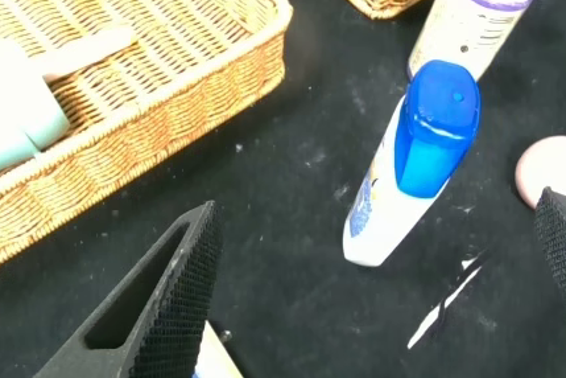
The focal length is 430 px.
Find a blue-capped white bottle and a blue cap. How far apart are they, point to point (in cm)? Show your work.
Blue-capped white bottle: at (429, 135), depth: about 17.8 cm
Blue cap: at (441, 107), depth: about 18.0 cm
Difference in the image plane: about 1.3 cm
Depth difference = 18.0 - 17.8 = 0.2 cm
Total distance = sqrt(difference in the image plane^2 + depth difference^2) = sqrt(1.3^2 + 0.2^2) = 1.3 cm
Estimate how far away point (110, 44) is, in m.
0.334
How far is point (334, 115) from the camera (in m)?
0.367
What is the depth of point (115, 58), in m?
0.342
